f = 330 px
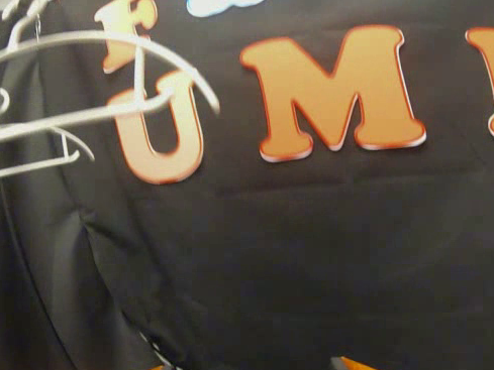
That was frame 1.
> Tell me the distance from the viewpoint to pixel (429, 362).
~71.2 centimetres
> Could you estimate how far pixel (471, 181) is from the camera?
~59.9 centimetres
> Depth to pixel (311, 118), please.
~71.5 centimetres
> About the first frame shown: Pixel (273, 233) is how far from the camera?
~82.1 centimetres
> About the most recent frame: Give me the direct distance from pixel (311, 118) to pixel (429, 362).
~85.4 centimetres
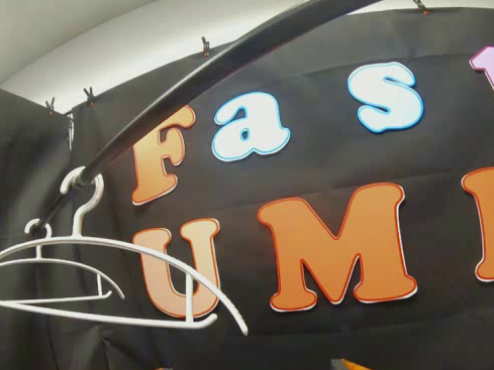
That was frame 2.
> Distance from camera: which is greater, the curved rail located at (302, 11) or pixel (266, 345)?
pixel (266, 345)
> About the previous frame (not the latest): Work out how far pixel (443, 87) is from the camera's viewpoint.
~57.7 centimetres
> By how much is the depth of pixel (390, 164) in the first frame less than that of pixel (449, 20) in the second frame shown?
13.0 centimetres
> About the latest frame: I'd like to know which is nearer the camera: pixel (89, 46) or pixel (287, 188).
pixel (287, 188)
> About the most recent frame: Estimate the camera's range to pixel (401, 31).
~83.8 centimetres
